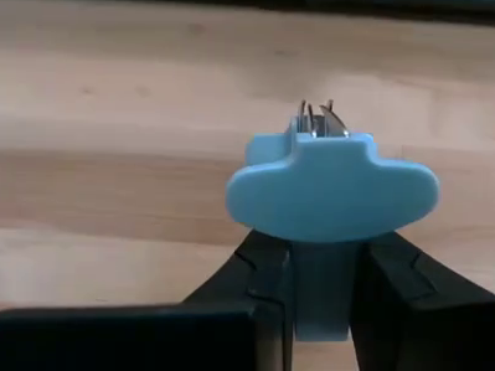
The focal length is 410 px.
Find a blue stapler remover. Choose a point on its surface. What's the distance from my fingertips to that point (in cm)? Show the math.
Where the fingertips would meet: at (322, 216), depth ≈ 10.9 cm
Blue stapler remover: at (316, 191), depth ≈ 7.5 cm
Ahead = object depth - fingertip depth = 7.5 - 10.9 = -3.4 cm
Right of the fingertips ≈ -0.4 cm
Down from the fingertips ≈ -1.0 cm
Distance = √(ahead² + right² + down²) = √((-3.4)² + (-0.4)² + (-1.0)²) = 3.6 cm
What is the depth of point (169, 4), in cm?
17.0
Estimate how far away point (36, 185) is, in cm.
15.8
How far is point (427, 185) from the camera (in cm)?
7.8
